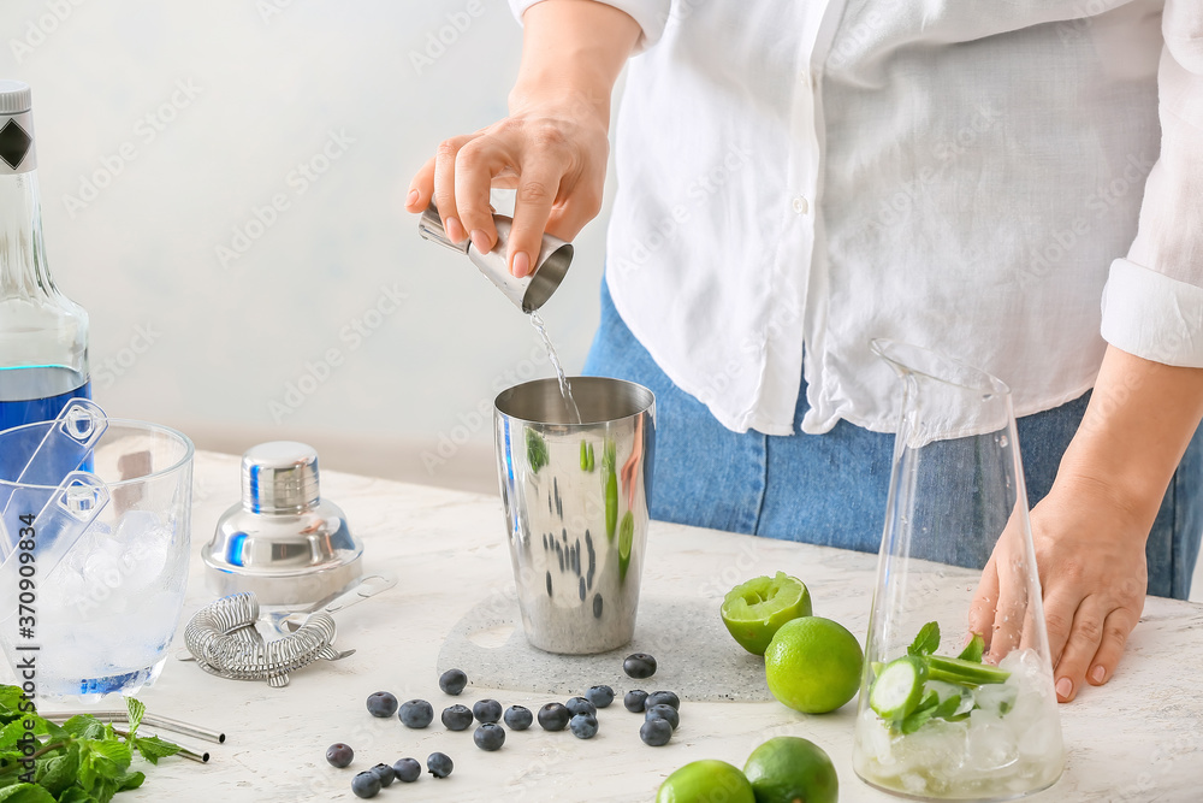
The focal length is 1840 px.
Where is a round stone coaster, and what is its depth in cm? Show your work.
Location: (657, 636)
Edges: (443, 648), (763, 660)
Size in pixels = √((763 − 443)² + (660 − 648)²) = 320 px
True size ≈ 18.1 cm
Depth = focal length × true size / size in pixels = 1840 × 18.1 / 320 = 104.1 cm
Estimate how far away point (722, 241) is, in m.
1.294
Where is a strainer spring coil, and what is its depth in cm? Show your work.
Location: (248, 647)
Edges: (184, 635), (348, 653)
Size in pixels = √((348 − 184)² + (653 − 635)²) = 165 px
True size ≈ 9.2 cm
Depth = focal length × true size / size in pixels = 1840 × 9.2 / 165 = 102.6 cm
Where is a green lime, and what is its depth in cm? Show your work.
Location: (813, 665)
Edges: (764, 655), (859, 674)
Size in pixels = √((859 − 764)² + (674 − 655)²) = 97 px
True size ≈ 5.1 cm
Depth = focal length × true size / size in pixels = 1840 × 5.1 / 97 = 96.7 cm
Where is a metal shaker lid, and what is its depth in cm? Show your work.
Location: (279, 477)
Edges: (242, 485), (316, 470)
Size in pixels = √((316 − 242)² + (485 − 470)²) = 76 px
True size ≈ 4.5 cm
Depth = focal length × true size / size in pixels = 1840 × 4.5 / 76 = 108.9 cm
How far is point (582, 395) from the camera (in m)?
1.098
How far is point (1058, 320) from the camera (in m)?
1.205
